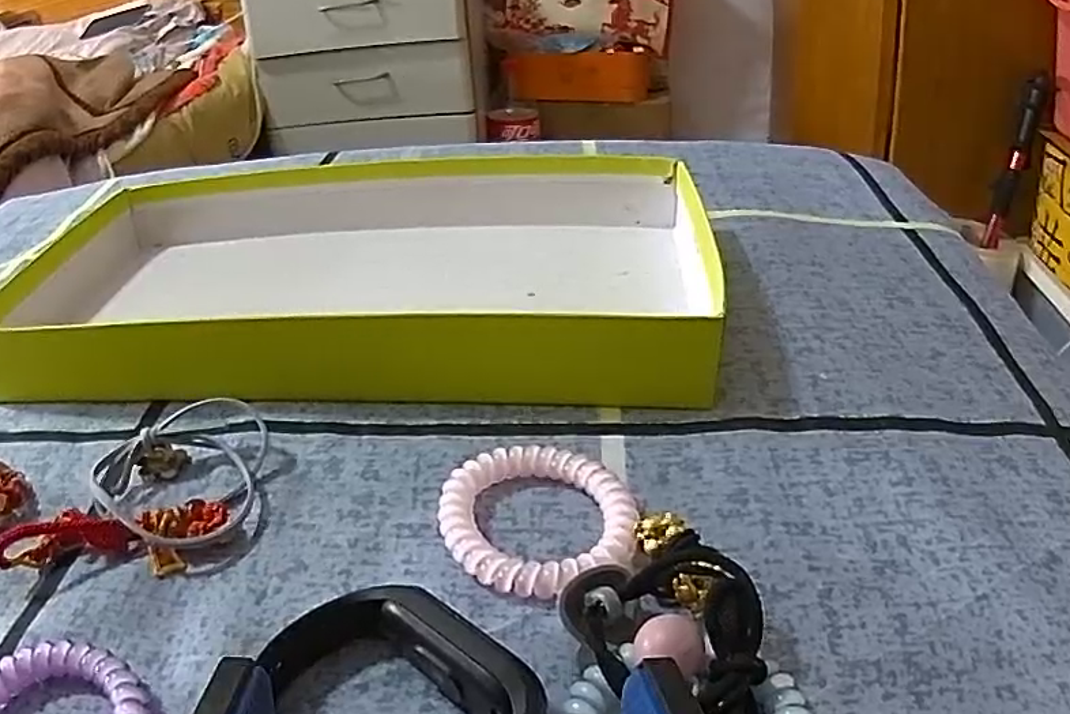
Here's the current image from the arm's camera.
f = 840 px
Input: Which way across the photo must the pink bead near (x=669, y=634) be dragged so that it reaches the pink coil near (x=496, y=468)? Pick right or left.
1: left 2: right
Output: 1
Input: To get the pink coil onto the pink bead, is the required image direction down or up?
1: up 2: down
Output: 2
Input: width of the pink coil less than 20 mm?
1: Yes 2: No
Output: 2
